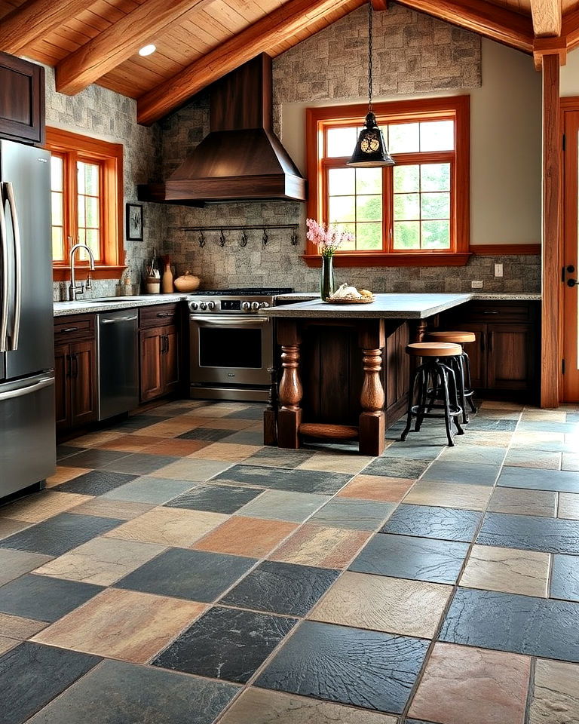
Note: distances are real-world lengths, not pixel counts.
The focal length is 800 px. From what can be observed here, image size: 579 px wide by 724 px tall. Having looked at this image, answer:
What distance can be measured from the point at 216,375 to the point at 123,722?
5164mm

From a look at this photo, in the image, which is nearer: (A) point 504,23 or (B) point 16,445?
(B) point 16,445

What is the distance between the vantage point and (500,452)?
493cm

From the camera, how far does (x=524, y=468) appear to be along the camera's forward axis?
4535 mm

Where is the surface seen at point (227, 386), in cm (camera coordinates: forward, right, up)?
(709, -55, -22)

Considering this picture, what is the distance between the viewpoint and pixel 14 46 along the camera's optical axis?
5301 millimetres

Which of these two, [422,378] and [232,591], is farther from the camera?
[422,378]

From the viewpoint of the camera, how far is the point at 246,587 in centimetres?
285

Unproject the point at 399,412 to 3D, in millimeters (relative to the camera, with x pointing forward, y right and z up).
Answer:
(5922, 814, -375)

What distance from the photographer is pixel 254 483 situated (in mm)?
4273

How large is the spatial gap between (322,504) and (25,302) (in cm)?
174

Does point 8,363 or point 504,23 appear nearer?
point 8,363

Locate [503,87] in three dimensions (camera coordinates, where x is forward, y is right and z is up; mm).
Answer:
(6902, 1843, 2361)

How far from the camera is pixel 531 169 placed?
6.92 metres

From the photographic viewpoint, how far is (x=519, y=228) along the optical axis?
700 cm

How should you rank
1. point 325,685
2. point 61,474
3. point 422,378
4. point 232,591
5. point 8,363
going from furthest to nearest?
point 422,378 > point 61,474 > point 8,363 > point 232,591 > point 325,685

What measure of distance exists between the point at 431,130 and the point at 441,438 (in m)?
3.22

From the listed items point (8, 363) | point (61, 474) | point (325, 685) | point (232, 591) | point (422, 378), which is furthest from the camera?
point (422, 378)

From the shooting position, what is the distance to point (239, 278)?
7.79 m

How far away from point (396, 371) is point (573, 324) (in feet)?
6.20

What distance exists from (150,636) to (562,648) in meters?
1.23

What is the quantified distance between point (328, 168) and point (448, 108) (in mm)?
1212

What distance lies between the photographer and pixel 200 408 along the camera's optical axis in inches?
265
